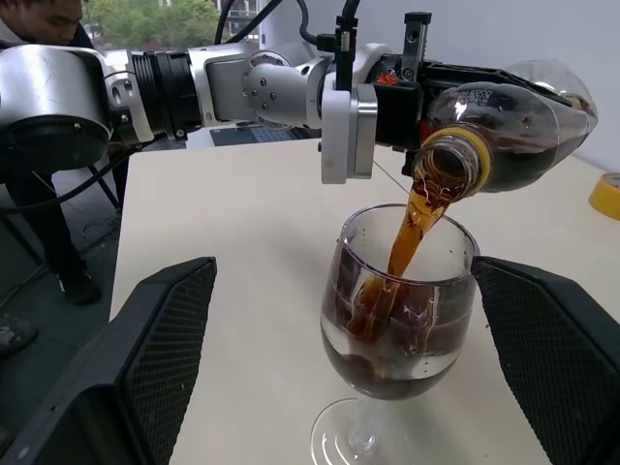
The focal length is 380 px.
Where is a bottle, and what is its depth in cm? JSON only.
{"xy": [472, 138], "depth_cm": 15.7}
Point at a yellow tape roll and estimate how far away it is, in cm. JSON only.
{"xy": [605, 196], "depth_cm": 52.3}
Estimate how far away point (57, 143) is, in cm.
24.2
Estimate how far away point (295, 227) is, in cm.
45.6
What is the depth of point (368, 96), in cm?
18.9
